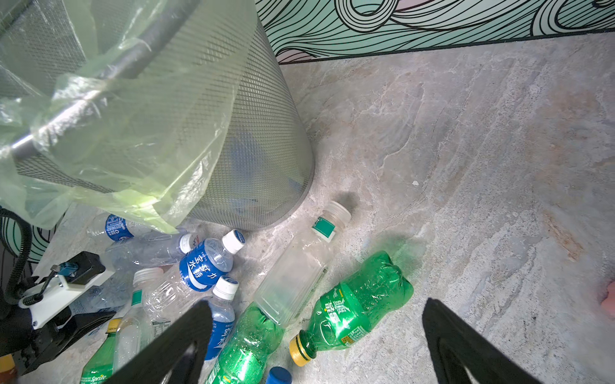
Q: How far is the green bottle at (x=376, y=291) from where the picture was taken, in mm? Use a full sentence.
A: The distance from the camera to the green bottle at (x=376, y=291) is 245 mm.
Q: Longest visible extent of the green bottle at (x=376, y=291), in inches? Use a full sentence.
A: End to end, the green bottle at (x=376, y=291) spans about 6.4 in.
